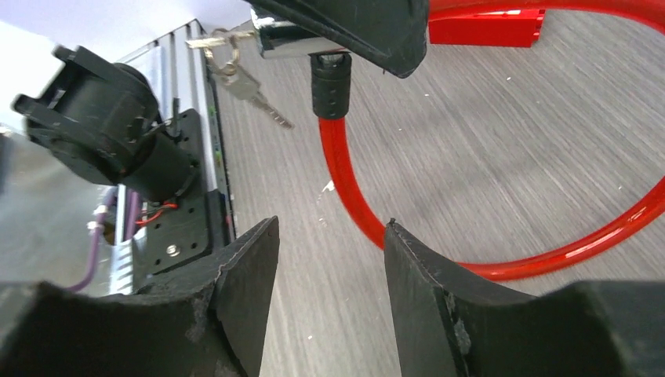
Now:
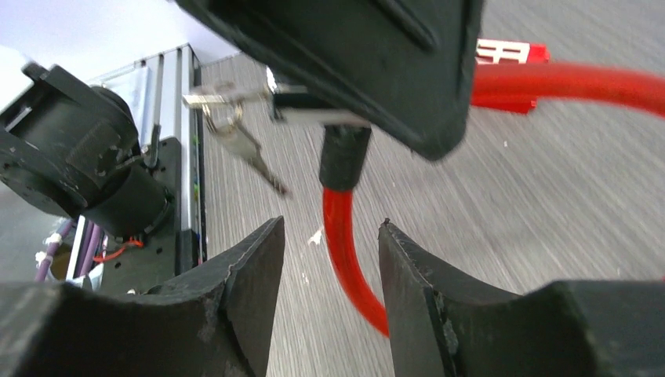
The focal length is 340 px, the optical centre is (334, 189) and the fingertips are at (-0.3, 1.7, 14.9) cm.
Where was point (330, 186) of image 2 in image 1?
[323, 115]
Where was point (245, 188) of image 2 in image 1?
[261, 148]
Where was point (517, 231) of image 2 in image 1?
[520, 160]
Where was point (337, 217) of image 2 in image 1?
[335, 148]
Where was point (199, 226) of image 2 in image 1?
[224, 187]
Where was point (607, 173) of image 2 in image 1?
[612, 94]
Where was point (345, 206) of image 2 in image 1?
[340, 133]
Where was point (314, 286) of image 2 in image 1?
[331, 228]
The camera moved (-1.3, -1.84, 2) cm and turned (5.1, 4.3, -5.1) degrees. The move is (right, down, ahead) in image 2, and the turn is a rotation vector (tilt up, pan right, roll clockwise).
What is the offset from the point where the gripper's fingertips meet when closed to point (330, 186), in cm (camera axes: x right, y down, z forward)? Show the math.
Same point in image 1: (323, 115)
Lens distortion: small
With the camera's turn undone = (323, 115) rotated by (-5.1, -4.3, 5.1) degrees = (303, 144)
Disparity in y = 144 - 186 = -42 px
Pixels from centre = 144 - 189 = -45 px
Depth = (focal length · move down - pixels from centre · move ahead) / disparity = (340 · (-1.84) - (-45) · 2) / (-42) = (-625.6 - (-90)) / (-42) = -535.6 / (-42) = 12.8 cm
Right of the camera = (x - centre x) · depth / focal length = (330 - 334) · 12.8 / 340 = -0.2 cm
Down from the camera = (y - centre y) · depth / focal length = (186 - 189) · 12.8 / 340 = -0.1 cm
From the fingertips = (right, down, depth) - fingertips = (-0.2, -0.1, 12.8) - (-0.3, 1.7, 14.9) = (0.1, -1.8, -2.1) cm
Between the fingers? no
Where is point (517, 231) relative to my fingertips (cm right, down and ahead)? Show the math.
Same point in image 1: (520, 160)
Lens distortion: small
With the camera's turn undone = (520, 160) rotated by (-5.1, -4.3, 5.1) degrees = (488, 206)
Disparity in x = 488 - 517 = -29 px
Pixels from centre = 488 - 334 = 154 px
Depth = (focal length · move right - pixels from centre · move ahead) / disparity = (340 · (-1.3) - 154 · 2) / (-29) = (-442 - 308) / (-29) = -750 / (-29) = 25.9 cm
Right of the camera = (x - centre x) · depth / focal length = (517 - 334) · 25.9 / 340 = 13.9 cm
Down from the camera = (y - centre y) · depth / focal length = (231 - 189) · 25.9 / 340 = 3.2 cm
From the fingertips = (right, down, depth) - fingertips = (13.9, 3.2, 25.9) - (-0.3, 1.7, 14.9) = (14.2, 1.5, 11.0) cm
Between the fingers? no
